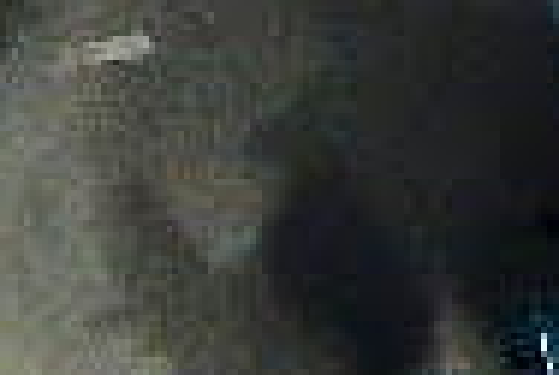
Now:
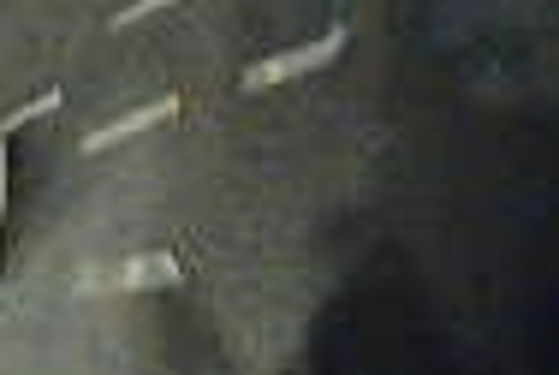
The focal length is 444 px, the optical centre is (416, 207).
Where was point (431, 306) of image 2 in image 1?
[348, 69]
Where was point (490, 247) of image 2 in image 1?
[398, 33]
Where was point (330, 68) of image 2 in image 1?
out of view
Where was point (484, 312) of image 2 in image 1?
[387, 76]
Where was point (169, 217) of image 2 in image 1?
[147, 7]
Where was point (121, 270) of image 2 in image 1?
[101, 49]
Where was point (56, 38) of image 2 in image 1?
out of view
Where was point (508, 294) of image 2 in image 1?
[406, 65]
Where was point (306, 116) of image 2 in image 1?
out of view
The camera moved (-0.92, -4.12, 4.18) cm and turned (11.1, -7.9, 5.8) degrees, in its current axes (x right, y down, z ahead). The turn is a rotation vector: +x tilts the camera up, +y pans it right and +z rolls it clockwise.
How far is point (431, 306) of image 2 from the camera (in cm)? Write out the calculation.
Match in image 1: (348, 69)
Lens distortion: small
Corrected for the turn = (348, 69) rotated by (-11.1, 7.9, -5.8) degrees = (403, 164)
Parallax in y = 164 - 306 = -142 px
Pixels from centre = 164 - 207 = -43 px
Depth = (focal length × move down - pixels from centre × move ahead) / parallax = (444 × (-4.12) - (-43) × 4.18) / (-142) = (-1829.28 - (-179.74)) / (-142) = -1649.54 / (-142) = 11.6 cm
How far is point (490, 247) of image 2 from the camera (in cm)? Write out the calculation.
Match in image 1: (398, 33)
Lens distortion: too large to triangulate
Depth ≈ 11.5 cm
